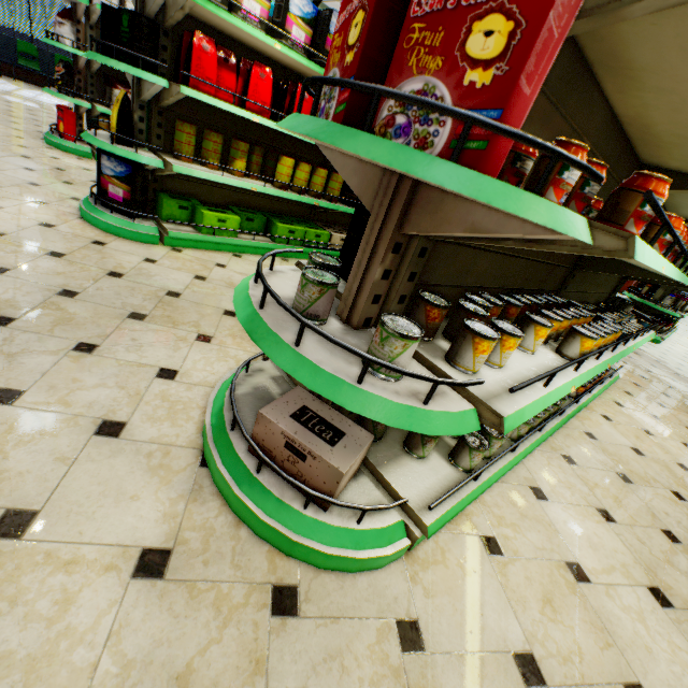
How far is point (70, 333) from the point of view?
1.88m

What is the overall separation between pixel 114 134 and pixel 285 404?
9.91 ft

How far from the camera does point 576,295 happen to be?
3197 mm

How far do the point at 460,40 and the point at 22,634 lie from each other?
177 centimetres

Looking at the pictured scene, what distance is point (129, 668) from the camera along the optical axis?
0.89 m

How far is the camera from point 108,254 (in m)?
2.82

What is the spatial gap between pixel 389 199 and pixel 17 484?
1.57 meters

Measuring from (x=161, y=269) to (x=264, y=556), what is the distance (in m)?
2.52

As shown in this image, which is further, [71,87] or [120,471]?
[71,87]

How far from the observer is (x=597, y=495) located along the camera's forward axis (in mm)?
2188

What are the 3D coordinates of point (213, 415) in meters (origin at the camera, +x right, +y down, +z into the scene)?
(-0.59, 0.32, 1.56)

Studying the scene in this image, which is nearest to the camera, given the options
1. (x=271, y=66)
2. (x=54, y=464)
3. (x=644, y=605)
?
(x=54, y=464)

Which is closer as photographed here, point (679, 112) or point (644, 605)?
point (679, 112)

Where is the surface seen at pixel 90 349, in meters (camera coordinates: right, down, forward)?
(-1.34, 0.03, 1.82)

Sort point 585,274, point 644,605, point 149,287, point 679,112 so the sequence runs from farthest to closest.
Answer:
point 585,274
point 149,287
point 644,605
point 679,112

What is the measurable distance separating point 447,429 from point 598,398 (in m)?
3.58

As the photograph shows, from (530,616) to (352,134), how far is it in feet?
5.94

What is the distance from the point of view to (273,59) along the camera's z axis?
3504mm

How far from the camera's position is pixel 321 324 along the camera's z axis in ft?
4.12

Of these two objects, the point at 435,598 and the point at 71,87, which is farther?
the point at 71,87

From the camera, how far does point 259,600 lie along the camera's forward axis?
1.11 m

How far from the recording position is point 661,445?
10.4 feet

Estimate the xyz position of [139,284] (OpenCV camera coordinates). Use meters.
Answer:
(-1.53, -0.45, 2.57)
